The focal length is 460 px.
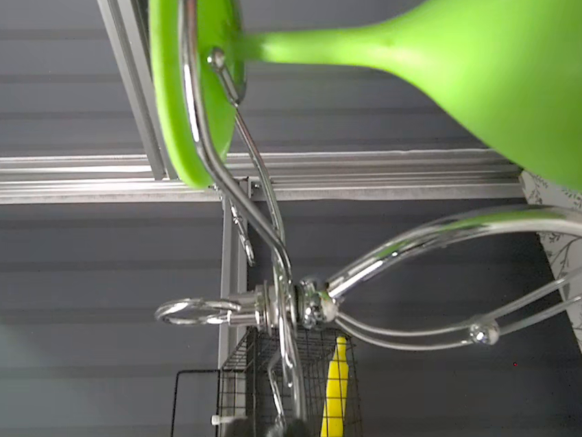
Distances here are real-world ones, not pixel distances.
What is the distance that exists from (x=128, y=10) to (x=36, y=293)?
0.344m

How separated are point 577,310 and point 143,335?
1.556ft

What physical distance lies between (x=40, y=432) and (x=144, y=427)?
0.107m

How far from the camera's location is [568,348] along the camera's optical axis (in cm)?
55.4

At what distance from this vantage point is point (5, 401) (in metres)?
0.495

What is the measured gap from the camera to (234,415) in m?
0.474

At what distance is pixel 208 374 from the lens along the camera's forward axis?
52.0cm

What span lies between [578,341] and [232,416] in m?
0.400

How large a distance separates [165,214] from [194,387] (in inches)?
8.31

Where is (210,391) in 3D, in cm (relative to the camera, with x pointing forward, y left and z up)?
(51.3, 9.0, -17.3)

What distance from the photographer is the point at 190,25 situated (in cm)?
10.8

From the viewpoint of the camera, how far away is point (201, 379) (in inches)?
20.40

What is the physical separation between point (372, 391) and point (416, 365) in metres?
0.058

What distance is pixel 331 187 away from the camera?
0.627 metres

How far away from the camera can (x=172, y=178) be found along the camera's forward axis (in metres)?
0.601

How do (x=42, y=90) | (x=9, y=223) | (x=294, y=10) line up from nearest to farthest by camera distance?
(x=294, y=10), (x=42, y=90), (x=9, y=223)

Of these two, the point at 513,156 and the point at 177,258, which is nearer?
the point at 513,156

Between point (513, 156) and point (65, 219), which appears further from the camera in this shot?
point (65, 219)

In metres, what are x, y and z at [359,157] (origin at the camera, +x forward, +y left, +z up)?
(0.624, -0.090, 0.080)

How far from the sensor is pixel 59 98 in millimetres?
512

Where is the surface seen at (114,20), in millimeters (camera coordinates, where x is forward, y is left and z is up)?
(392, 159, 166)

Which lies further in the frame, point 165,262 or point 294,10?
point 165,262

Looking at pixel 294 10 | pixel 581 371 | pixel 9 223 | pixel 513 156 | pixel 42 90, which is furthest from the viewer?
pixel 9 223
